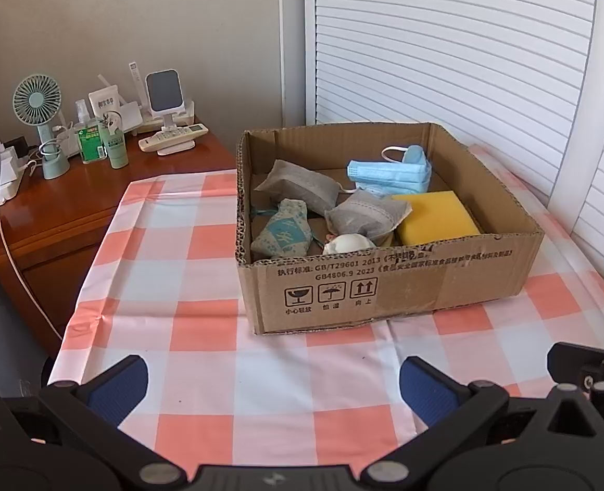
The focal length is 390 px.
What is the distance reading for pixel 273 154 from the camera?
0.47 metres

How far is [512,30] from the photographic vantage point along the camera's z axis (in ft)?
1.48

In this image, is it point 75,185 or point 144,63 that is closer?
point 75,185

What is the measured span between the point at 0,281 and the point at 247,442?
535 millimetres

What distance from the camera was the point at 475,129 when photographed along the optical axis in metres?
0.59

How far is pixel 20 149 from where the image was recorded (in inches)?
26.05

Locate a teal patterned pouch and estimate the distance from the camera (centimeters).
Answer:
(281,236), 33.9 centimeters

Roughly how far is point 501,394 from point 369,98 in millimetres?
829

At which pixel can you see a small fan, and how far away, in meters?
(41, 122), 0.598 meters

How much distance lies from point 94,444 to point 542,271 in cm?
42.2

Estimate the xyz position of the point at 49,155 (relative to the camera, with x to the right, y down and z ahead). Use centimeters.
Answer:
(-48.7, -18.3, 63.0)

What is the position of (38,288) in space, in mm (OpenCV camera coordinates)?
(-449, 69, 553)

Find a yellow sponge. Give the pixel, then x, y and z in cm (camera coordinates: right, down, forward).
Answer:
(437, 223), at (12.3, -2.1, 33.9)

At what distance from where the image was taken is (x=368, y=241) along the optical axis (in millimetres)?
305

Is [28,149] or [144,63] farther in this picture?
[144,63]

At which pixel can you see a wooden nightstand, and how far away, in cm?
(70, 210), 55.6 cm

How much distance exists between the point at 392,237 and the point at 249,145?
0.695 ft

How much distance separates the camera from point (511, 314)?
1.041ft

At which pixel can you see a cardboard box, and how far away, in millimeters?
(388, 290), 290 millimeters

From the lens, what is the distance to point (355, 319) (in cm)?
30.7

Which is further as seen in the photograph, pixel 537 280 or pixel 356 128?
pixel 356 128

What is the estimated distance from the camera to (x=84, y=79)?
750 millimetres
